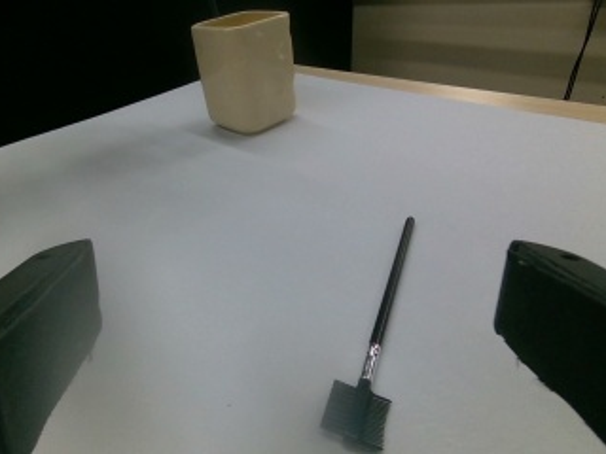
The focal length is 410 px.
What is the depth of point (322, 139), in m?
0.41
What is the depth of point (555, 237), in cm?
24.7
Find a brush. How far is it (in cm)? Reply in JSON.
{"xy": [355, 413], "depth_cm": 17.3}
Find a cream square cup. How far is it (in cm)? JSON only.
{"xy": [241, 40], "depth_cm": 38.6}
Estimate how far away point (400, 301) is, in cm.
22.3
